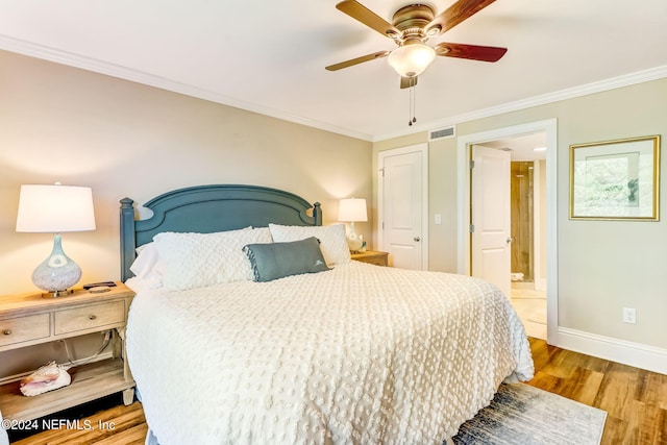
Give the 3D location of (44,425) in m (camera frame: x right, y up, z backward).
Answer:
(-1.70, -1.19, -1.82)

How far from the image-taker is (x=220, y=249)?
222 centimetres

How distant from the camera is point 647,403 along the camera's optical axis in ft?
6.62

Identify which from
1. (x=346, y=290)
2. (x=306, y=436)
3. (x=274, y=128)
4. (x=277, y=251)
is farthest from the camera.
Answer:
(x=274, y=128)

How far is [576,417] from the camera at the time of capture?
6.18ft

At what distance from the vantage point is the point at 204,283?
6.71 ft

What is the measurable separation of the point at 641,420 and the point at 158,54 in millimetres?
3858

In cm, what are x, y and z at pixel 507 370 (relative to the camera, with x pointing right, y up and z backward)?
(110, -93, -196)

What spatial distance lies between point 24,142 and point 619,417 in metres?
4.13

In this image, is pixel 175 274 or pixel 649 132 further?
pixel 649 132

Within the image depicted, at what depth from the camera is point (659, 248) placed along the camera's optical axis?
2.44 m

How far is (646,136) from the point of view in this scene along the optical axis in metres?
2.46

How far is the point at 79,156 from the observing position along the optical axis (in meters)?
2.21

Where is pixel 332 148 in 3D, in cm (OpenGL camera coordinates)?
(-1, 93, -391)

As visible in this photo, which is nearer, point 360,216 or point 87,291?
point 87,291

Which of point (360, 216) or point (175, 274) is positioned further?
point (360, 216)

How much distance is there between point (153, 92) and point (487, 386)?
316cm

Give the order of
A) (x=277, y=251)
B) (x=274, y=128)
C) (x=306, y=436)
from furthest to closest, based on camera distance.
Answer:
(x=274, y=128)
(x=277, y=251)
(x=306, y=436)

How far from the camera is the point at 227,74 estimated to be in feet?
8.03

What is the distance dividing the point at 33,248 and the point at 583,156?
4.30 metres

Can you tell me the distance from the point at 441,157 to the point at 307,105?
1.69 meters

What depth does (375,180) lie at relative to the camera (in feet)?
14.5

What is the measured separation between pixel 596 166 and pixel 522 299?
99.3 inches
